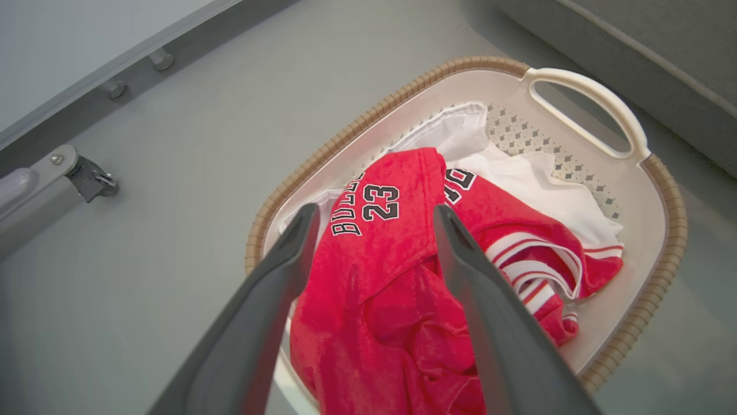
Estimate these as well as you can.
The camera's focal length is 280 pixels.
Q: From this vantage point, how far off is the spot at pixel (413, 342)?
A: 7.9 inches
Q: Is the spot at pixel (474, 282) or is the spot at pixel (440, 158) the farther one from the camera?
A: the spot at pixel (440, 158)
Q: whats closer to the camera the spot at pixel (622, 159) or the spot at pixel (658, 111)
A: the spot at pixel (622, 159)
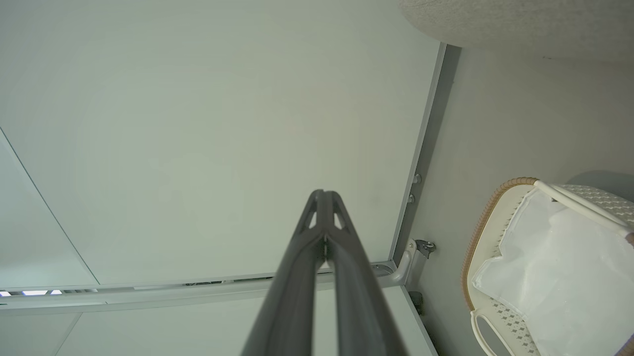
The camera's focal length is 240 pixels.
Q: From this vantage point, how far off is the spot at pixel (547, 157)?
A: 17.3 inches
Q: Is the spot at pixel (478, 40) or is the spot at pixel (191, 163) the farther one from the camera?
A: the spot at pixel (191, 163)
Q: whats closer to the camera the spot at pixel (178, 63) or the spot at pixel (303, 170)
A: the spot at pixel (178, 63)
